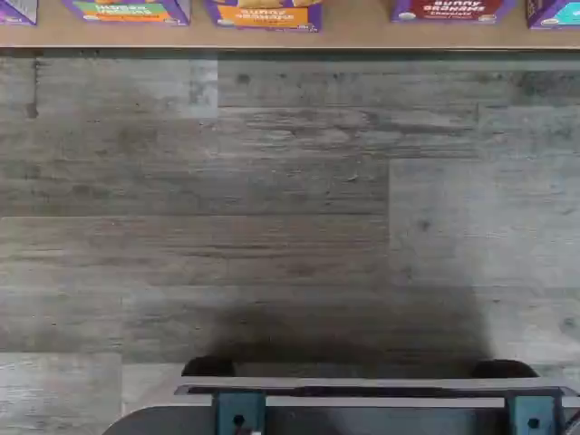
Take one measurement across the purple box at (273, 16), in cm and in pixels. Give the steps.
Physical size ≈ 13.5 cm
Edges: (210, 16), (321, 16)
Size in the image = 321 − 210 = 111 px
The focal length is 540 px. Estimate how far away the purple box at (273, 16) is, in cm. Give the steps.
Depth = focal length × physical size ÷ size in the image = 540 × 13.5 ÷ 111 = 65.7 cm
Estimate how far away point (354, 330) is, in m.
0.793
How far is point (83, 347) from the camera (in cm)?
80.5
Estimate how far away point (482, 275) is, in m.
0.786
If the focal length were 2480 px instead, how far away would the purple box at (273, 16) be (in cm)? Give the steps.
Depth = focal length × physical size ÷ size in the image = 2480 × 13.5 ÷ 111 = 301.6 cm
